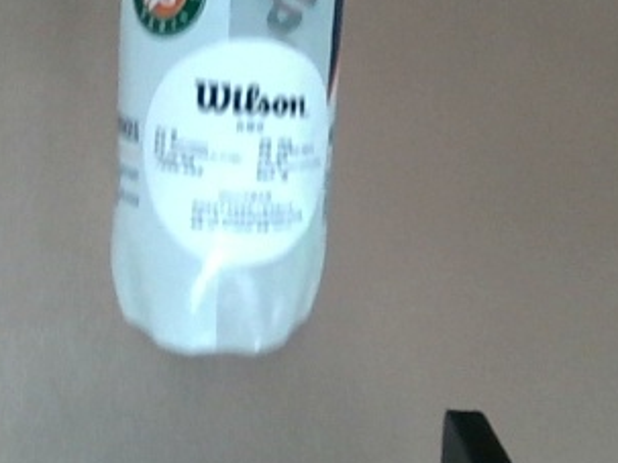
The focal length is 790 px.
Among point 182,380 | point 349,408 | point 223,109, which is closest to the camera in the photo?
point 223,109

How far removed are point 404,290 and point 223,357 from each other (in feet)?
0.272

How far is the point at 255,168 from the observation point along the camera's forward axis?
9.45 inches

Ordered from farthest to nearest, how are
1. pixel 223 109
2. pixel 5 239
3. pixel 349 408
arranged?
pixel 349 408 → pixel 5 239 → pixel 223 109

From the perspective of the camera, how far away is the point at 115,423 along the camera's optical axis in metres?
0.337

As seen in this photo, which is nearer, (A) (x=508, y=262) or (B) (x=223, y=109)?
(B) (x=223, y=109)

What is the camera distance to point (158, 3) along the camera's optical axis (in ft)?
0.744

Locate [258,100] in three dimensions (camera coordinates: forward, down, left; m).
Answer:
(0.234, -0.039, 0.015)

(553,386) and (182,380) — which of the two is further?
(553,386)

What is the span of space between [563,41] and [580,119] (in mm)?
35

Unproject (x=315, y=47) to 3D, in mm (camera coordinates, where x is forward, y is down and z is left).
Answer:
(239, -56, -2)

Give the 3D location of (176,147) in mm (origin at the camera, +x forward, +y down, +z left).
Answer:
(237, -25, 40)

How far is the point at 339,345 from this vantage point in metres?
0.349

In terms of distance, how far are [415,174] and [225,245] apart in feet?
0.376

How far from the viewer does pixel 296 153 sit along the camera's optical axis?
0.246 meters

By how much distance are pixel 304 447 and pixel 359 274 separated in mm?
84

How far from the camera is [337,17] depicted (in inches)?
9.76

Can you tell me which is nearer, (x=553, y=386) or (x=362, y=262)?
(x=362, y=262)

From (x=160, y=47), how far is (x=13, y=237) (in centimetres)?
11.6

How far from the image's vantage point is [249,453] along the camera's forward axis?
0.356 metres

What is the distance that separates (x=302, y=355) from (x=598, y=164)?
15.3 centimetres

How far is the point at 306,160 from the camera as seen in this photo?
25.0 cm

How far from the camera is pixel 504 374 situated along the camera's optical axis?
0.373m
